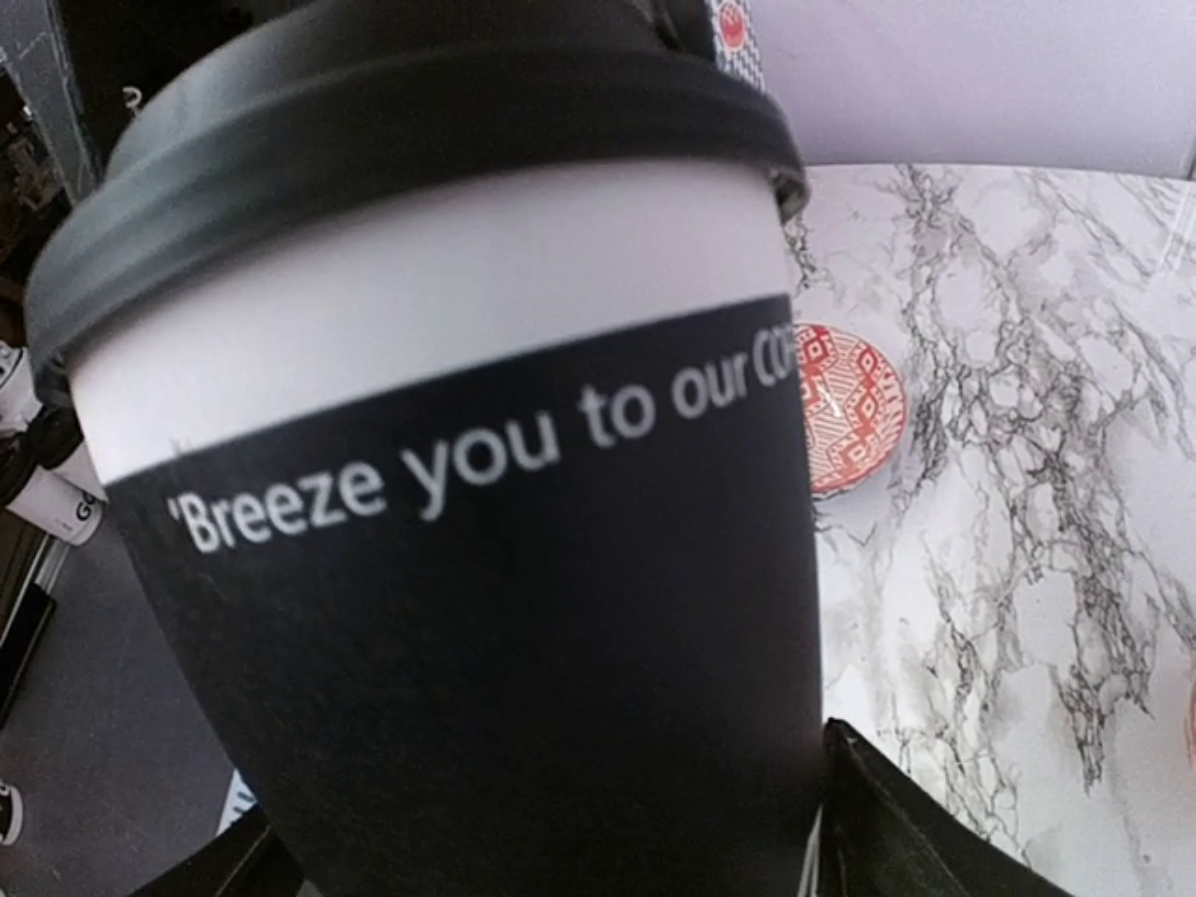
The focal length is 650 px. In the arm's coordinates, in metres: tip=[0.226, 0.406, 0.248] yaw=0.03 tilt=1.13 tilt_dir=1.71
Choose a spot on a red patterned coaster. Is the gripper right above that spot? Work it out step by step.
Red patterned coaster: pixel (853, 393)
Where the gripper would land: (590, 770)
Error right in the picture ≈ 0.121 m
Error up in the picture ≈ 0.233 m
Picture right, in the arm's axes = (cos(yaw), sin(yaw)) = (cos(0.03), sin(0.03)) = (1.000, 0.030)
Picture up, in the arm's axes = (-sin(yaw), cos(yaw)) = (-0.030, 1.000)
Move = error right · picture right + error up · picture up = 0.121 · (1.000, 0.030) + 0.233 · (-0.030, 1.000) = (0.114, 0.237) m
New position = tip + move = (0.226, 0.406) + (0.114, 0.237) = (0.340, 0.643) m
Length of the move = √(0.114² + 0.237²) = 0.263 m
Lined up (within 0.02 m)? 0.263 ≥ 0.02, so no
